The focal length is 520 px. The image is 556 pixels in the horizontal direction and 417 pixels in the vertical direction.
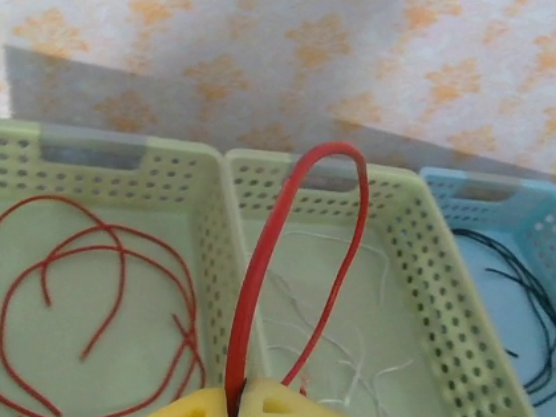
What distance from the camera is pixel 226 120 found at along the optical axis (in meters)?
0.51

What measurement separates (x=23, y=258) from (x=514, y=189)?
0.50 meters

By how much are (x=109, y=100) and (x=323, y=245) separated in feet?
0.81

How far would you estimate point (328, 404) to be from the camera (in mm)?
420

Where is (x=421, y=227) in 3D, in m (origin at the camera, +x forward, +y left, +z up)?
(0.510, -0.136, -0.019)

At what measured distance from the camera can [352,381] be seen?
0.44 m

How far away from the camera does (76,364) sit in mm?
360

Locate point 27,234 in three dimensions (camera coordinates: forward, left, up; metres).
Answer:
(0.403, 0.201, -0.021)

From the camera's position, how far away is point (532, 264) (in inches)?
25.09

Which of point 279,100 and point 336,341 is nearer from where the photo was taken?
point 336,341

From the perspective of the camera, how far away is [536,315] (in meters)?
0.59

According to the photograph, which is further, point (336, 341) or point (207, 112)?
point (207, 112)

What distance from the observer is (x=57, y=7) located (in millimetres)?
399

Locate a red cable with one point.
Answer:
(244,298)

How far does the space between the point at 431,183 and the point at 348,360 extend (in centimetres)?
20.6

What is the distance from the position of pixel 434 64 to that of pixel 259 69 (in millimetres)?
160

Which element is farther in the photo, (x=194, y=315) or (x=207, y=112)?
(x=207, y=112)

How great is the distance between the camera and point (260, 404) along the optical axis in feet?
0.27
